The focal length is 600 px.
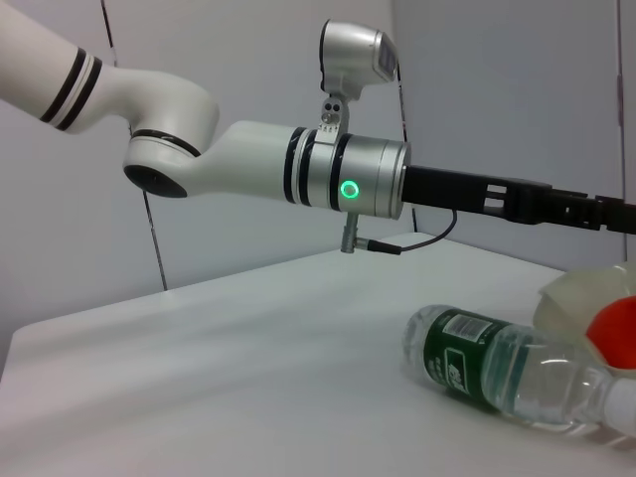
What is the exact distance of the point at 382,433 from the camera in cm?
41.5

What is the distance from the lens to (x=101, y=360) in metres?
0.623

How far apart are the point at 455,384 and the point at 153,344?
357 mm

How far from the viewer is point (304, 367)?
21.10 inches

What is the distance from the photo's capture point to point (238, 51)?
830 millimetres

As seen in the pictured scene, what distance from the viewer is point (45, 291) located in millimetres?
801

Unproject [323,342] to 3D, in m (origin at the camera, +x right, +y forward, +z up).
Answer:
(-0.001, 0.586, -0.100)

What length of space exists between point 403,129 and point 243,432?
610 mm

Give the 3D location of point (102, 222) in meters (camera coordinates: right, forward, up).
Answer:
(-0.297, 0.811, 0.024)

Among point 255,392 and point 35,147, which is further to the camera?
point 35,147

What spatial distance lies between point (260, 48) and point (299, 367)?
0.490 metres

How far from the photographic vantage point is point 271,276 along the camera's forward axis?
837 millimetres

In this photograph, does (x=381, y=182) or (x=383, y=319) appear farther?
(x=383, y=319)

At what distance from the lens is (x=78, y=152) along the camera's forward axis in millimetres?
786

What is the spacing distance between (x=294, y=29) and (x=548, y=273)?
47.6 cm

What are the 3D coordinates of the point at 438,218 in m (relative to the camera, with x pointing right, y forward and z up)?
(0.173, 0.910, 0.033)

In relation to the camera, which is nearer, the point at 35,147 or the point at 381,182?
the point at 381,182

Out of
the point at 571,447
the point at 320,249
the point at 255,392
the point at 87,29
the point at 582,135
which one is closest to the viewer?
the point at 571,447

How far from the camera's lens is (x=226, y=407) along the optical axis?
483 mm

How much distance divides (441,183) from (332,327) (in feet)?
0.816

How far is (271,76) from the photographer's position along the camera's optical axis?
33.55 inches

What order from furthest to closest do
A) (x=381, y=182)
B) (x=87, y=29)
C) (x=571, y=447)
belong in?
1. (x=87, y=29)
2. (x=381, y=182)
3. (x=571, y=447)

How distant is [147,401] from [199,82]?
46.6 cm
